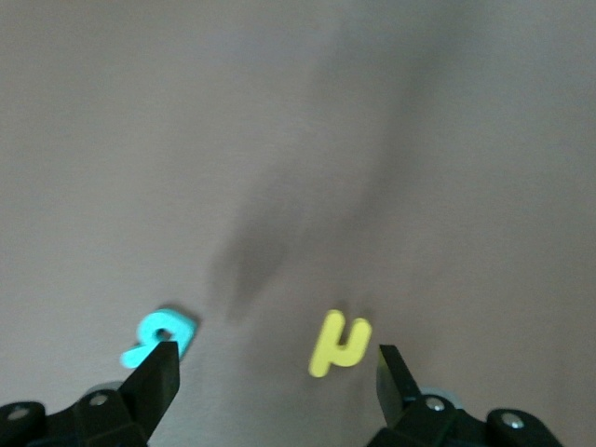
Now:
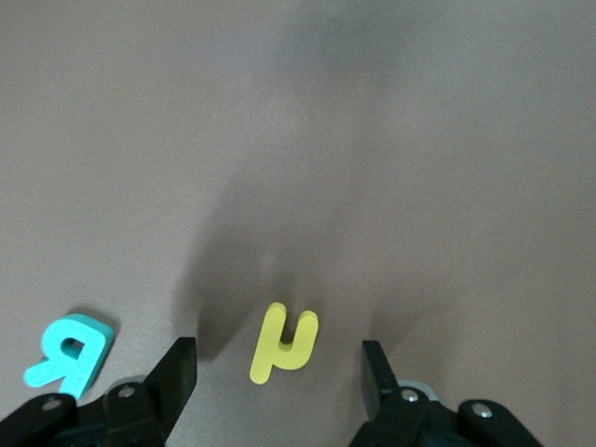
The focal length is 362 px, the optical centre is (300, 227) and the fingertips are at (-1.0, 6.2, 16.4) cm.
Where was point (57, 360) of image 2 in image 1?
[149, 346]
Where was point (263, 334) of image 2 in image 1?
[321, 335]
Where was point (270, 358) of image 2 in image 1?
[327, 355]
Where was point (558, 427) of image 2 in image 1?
[559, 423]
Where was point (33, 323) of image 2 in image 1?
[130, 315]
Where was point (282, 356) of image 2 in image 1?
[338, 354]
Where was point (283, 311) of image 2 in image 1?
[340, 317]
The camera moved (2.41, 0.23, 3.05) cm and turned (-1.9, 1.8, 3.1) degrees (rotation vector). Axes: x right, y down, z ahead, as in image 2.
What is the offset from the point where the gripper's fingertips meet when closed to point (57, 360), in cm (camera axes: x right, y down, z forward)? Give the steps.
Same point in image 1: (149, 346)
Lens distortion: small
Corrected for the turn = (149, 346) rotated by (1.9, -1.8, -3.1) degrees = (144, 343)
Disparity in x = 144 − 57 = 87 px
Pixels from centre = 144 − 300 = -156 px
Depth = (focal length × move right − pixels from centre × move ahead) / disparity = (362 × 2.41 − (-156) × 3.05) / 87 = (872.42 − (-475.8)) / 87 = 1348.22 / 87 = 15.5 cm
Right of the camera ≈ -10.6 cm
Down from the camera ≈ 5.8 cm
From the fingertips = (right, down, depth) − fingertips = (-10.6, 5.8, 15.5) − (-1.0, 6.2, 16.4) = (-9.6, -0.4, -0.9) cm
Between the fingers? no
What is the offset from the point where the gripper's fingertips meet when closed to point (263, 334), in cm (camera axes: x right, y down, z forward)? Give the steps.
Same point in image 1: (321, 335)
Lens distortion: small
Corrected for the turn = (321, 335) rotated by (1.9, -1.8, -3.1) degrees = (315, 321)
Disparity in x = 315 − 263 = 52 px
Pixels from centre = 315 − 300 = 15 px
Depth = (focal length × move right − pixels from centre × move ahead) / disparity = (362 × 2.41 − 15 × 3.05) / 52 = (872.42 − 45.75) / 52 = 826.67 / 52 = 15.9 cm
Right of the camera = (x − centre x) × depth / focal length = (263 − 300) × 15.9 / 362 = -1.6 cm
Down from the camera = (y − centre y) × depth / focal length = (334 − 227) × 15.9 / 362 = 4.7 cm
From the fingertips = (right, down, depth) − fingertips = (-1.6, 4.7, 15.9) − (-1.0, 6.2, 16.4) = (-0.6, -1.5, -0.5) cm
Between the fingers? maybe
